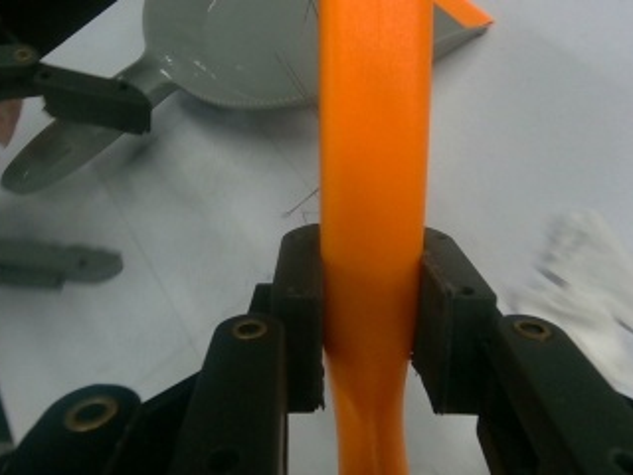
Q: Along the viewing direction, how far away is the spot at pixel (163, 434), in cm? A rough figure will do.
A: 6 centimeters
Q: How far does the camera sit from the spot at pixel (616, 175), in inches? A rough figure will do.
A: 7 inches
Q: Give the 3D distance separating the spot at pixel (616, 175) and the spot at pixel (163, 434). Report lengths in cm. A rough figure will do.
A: 19 centimeters
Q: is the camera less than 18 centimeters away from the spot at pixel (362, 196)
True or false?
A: true
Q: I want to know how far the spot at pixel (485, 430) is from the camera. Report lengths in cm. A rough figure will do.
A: 8 centimeters
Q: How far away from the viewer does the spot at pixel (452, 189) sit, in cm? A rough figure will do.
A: 20 centimeters
